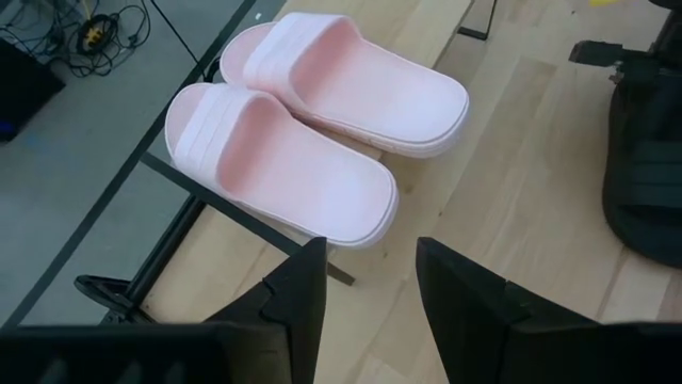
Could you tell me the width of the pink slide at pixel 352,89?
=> 8.9 centimeters.
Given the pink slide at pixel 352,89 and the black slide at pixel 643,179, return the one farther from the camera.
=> The black slide.
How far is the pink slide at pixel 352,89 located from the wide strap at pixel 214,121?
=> 12.0 centimeters.
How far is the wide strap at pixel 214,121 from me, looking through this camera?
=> 28.8 centimeters.
